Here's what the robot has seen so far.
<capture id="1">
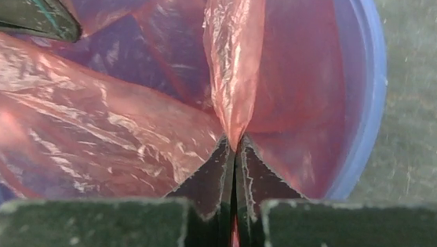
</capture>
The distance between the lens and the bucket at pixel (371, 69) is 156 millimetres.
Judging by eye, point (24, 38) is 223 millimetres from the camera.
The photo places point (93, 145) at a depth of 209 millimetres.
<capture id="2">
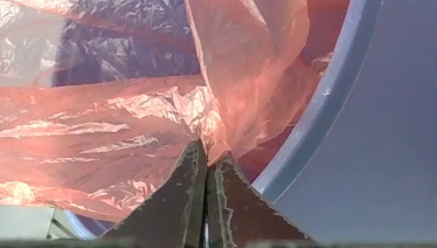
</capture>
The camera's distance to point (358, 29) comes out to 160 millimetres.
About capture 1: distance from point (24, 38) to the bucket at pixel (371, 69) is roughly 212 millimetres
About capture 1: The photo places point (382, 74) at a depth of 152 millimetres.
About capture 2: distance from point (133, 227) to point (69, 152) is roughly 115 millimetres
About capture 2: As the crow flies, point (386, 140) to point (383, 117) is 13 millimetres.
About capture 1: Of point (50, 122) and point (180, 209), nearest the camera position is point (180, 209).
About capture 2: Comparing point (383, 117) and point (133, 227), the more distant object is point (383, 117).
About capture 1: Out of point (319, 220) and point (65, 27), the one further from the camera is point (65, 27).
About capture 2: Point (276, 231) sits 83 millimetres from the camera.
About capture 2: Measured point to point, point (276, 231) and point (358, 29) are 97 millimetres apart.
